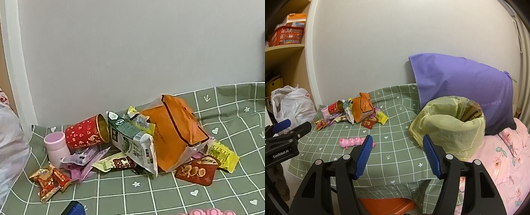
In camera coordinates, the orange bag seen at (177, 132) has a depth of 42 cm.
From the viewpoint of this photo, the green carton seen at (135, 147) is 42 cm away.
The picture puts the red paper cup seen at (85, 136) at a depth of 47 cm.
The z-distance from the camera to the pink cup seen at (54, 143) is 47 cm.
